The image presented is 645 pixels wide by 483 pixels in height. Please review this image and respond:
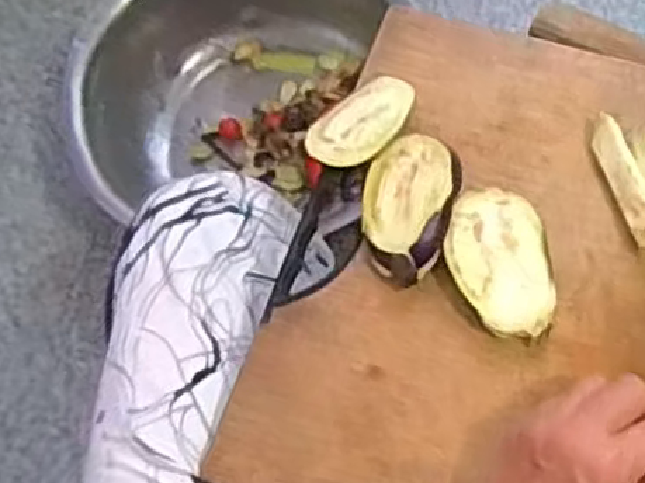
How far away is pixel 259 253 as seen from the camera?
561mm

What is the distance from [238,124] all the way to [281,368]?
1.778 ft

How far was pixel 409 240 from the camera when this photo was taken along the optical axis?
1.558 feet

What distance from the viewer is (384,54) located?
0.547 m

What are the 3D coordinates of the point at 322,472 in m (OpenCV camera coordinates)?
(0.003, 0.118, 0.465)

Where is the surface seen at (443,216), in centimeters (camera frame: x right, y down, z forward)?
(6.6, -1.3, 47.9)

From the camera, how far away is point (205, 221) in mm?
566

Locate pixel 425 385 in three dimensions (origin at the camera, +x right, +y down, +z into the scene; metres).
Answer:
(0.055, 0.076, 0.471)

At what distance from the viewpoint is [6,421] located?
928 millimetres

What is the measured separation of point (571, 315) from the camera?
464 mm

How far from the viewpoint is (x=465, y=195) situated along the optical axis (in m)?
0.486

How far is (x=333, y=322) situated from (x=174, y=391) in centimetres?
8.9

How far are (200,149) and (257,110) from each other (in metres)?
0.073

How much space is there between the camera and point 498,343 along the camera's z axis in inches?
18.31

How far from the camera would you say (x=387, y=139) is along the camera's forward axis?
509mm
